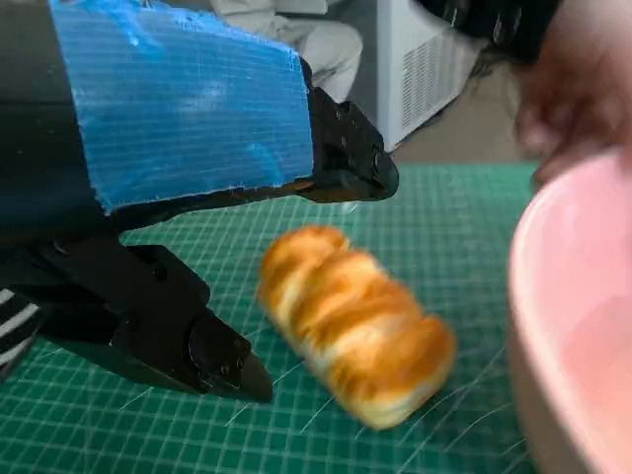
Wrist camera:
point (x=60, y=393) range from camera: 206 millimeters
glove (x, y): no glove visible
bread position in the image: (x=354, y=322)
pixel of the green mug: not in the image
